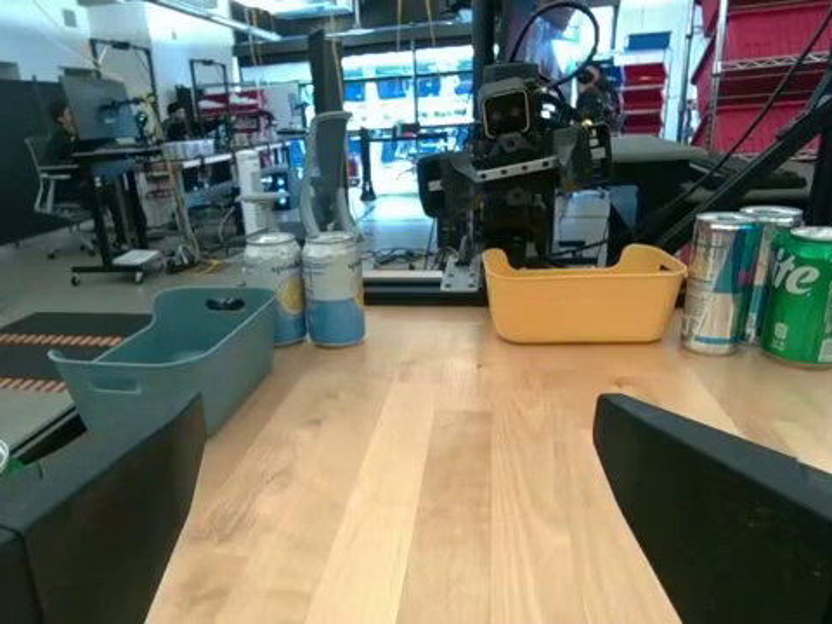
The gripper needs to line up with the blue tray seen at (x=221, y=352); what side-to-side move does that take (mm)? left 126 mm
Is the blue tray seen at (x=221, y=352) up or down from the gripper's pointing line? down
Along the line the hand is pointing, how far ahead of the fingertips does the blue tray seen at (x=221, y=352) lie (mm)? 322 mm
